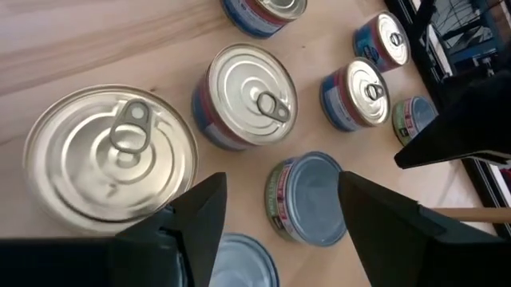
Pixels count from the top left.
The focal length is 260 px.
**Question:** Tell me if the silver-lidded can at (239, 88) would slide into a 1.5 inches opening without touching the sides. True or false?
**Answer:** False.

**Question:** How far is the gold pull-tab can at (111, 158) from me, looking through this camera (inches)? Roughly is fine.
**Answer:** Approx. 6 inches.

